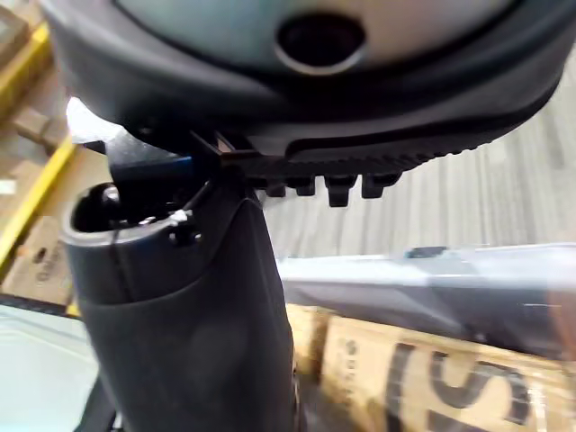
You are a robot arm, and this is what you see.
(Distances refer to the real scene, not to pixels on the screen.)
How far off is the spot at pixel (400, 158) from the spot at pixel (446, 311)? Roughly is fine. Answer: Roughly 97 mm
From where this photo was taken, how far away is the spot at pixel (215, 393)? Roughly is fine. Answer: Roughly 62 mm
Note to self: check how much farther the spot at pixel (446, 311) is from the camera than the spot at pixel (198, 337). Roughly is fine. Answer: Roughly 73 mm
Say which is nearer to the lens: the spot at pixel (154, 37) or the spot at pixel (255, 382). Answer: The spot at pixel (154, 37)
please estimate depth for the spot at pixel (227, 319)
Roughly is fine. Answer: Roughly 59 mm
